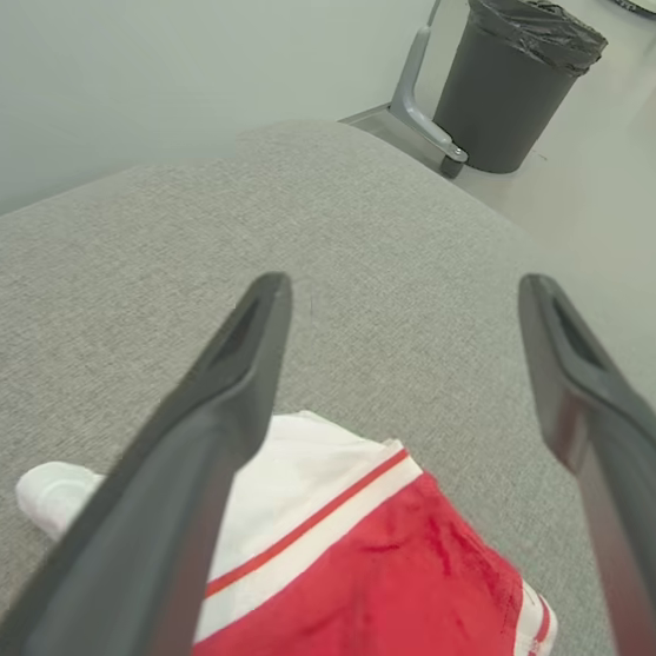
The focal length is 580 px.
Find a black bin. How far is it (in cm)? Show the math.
Location: (530, 48)
Opposite edges: (455, 140), (550, 2)
Apparent size = sqrt((550 - 455)**2 + (140 - 2)**2) = 168 px
True size ~ 32.8 cm
Depth = focal length * true size / apparent size = 580 * 32.8 / 168 = 113.2 cm
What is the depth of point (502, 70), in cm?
111.9
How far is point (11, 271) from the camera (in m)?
0.307
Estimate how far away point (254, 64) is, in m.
0.824
